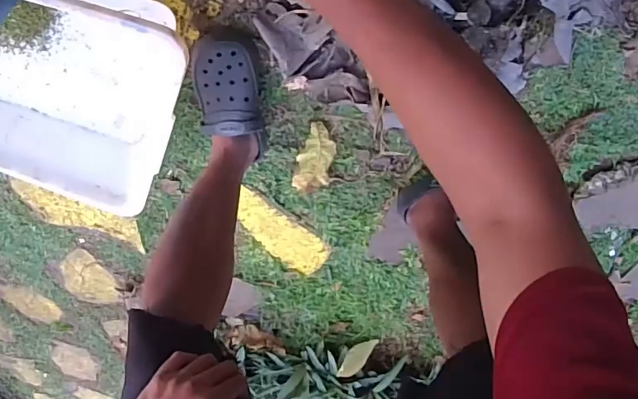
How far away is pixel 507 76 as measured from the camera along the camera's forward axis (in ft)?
2.61

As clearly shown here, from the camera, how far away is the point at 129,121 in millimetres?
947

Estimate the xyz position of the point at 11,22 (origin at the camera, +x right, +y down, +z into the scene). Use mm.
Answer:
(-537, -327, 751)

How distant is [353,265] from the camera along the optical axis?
1222 millimetres

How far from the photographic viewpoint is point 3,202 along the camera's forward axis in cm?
111.9

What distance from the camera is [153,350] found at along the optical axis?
0.53m

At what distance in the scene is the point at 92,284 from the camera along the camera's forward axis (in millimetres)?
1342

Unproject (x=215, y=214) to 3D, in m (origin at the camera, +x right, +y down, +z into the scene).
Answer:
(-0.153, 0.023, 0.743)

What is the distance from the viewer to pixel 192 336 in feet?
1.79

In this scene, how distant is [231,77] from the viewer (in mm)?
794

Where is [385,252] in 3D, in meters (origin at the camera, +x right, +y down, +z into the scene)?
(0.156, 0.120, 1.166)

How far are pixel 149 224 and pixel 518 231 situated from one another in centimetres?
100.3

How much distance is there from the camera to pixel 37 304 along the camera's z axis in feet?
4.81
